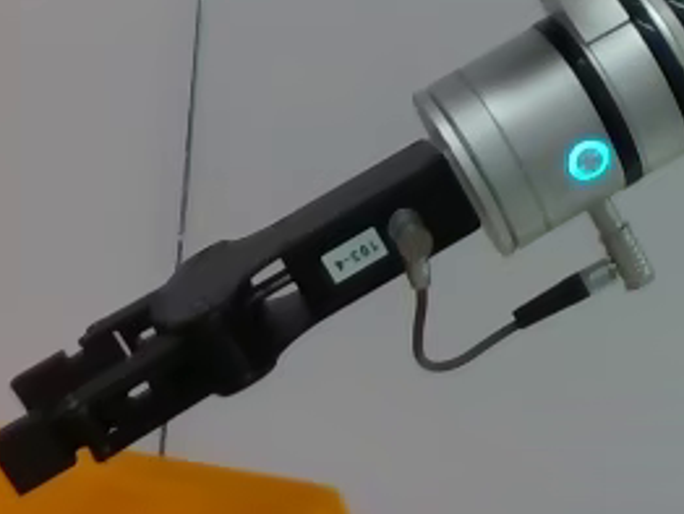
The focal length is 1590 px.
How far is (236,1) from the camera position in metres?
0.892

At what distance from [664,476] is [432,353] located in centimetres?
14.1

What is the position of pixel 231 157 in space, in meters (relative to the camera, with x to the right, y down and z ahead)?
(-0.062, -0.056, 0.898)

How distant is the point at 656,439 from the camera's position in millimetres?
827

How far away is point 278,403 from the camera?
0.894 m

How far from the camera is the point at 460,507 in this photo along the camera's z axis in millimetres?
861

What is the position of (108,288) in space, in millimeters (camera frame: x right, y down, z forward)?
(-123, 16, 868)

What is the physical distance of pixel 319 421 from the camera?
34.90 inches

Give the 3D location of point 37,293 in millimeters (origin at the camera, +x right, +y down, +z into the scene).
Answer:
(-156, 18, 848)

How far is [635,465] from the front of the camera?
83.1 cm

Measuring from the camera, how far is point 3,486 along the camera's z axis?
1.905ft

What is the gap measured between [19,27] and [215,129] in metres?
0.130

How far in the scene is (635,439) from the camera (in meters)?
0.831

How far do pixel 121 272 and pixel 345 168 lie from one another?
0.132m

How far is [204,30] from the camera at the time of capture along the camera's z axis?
0.899 m
